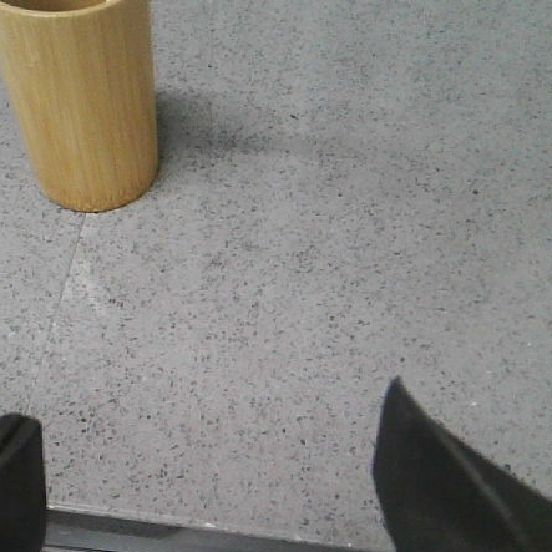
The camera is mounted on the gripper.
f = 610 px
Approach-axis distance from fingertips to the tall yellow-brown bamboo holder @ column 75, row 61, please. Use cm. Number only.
20.5
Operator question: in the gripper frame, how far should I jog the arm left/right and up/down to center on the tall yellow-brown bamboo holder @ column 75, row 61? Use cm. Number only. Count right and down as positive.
-6.0, -6.7
